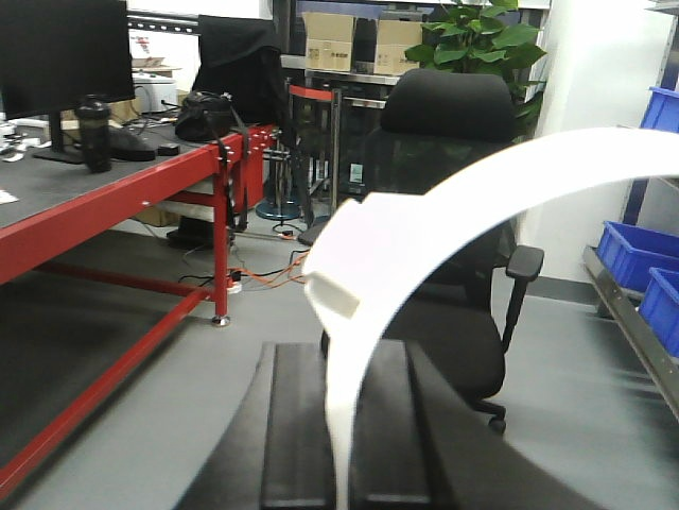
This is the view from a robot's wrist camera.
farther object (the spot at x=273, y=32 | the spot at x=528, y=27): spot at x=528, y=27
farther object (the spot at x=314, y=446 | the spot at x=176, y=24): spot at x=176, y=24
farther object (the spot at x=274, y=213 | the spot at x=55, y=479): spot at x=274, y=213
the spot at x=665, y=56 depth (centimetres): 198
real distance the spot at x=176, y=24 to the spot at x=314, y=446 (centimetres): 235
